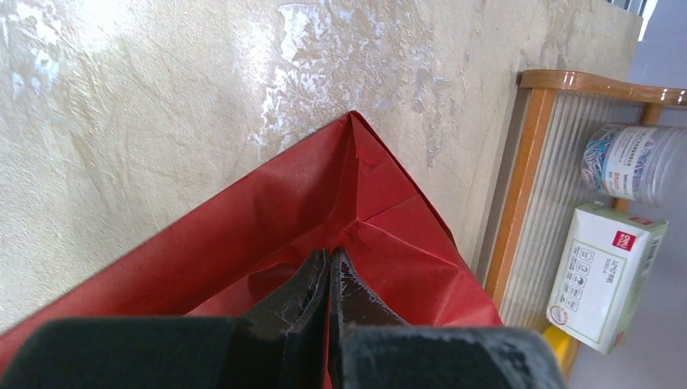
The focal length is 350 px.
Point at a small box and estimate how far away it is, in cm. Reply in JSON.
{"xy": [614, 239], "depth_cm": 26.9}
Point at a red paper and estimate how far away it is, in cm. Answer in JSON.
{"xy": [332, 196], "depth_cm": 18.5}
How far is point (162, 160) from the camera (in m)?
0.145
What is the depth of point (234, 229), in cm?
16.6
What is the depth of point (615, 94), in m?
0.233
